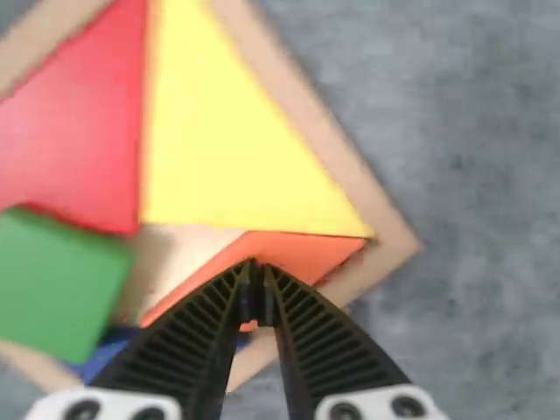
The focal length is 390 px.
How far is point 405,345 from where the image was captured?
5.58 inches

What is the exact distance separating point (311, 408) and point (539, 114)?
11.1 cm

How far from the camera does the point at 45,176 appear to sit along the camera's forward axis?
11.0 cm

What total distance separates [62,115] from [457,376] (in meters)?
0.156

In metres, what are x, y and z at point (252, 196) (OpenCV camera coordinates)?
(-0.011, -0.004, 0.119)

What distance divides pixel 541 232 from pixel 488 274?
0.073 ft

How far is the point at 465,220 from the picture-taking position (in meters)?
0.131

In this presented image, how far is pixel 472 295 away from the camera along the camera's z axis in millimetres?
138

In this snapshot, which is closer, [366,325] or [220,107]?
[220,107]

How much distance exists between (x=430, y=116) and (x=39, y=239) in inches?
4.63

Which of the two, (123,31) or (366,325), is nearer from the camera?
(123,31)

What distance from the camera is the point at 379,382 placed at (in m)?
0.081

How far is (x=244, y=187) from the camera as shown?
118 mm

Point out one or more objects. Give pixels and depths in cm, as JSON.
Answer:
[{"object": "yellow triangle", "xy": [220, 149], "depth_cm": 11.4}]

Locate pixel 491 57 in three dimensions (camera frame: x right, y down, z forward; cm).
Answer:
(6.0, -4.6, 11.8)

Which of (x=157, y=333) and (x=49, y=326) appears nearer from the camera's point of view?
(x=157, y=333)

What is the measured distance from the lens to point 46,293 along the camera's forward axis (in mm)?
113

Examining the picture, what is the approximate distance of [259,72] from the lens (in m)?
0.107
